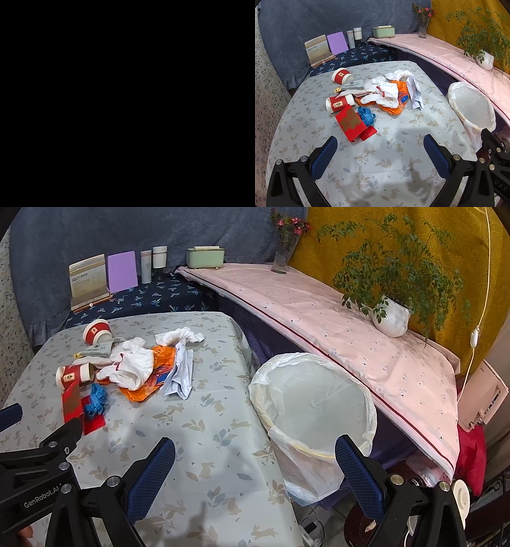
what is distance of the floral tabletop at 396,165 to the camera
No need to be exact. -> The floral tabletop at 396,165 sits about 20 cm away.
Who's farther from the camera here, the surface at 447,116 or the surface at 454,149? -> It's the surface at 447,116.
in the picture how much farther away the surface at 390,16 is than the surface at 432,145
No need to be exact. -> Around 76 cm, I think.
I want to know how far the surface at 382,179 is from the camera. No need to be exact. -> 18 cm, roughly.
Along the viewing direction, how far away is the surface at 295,157? No need to be exact. -> That's 19 cm.
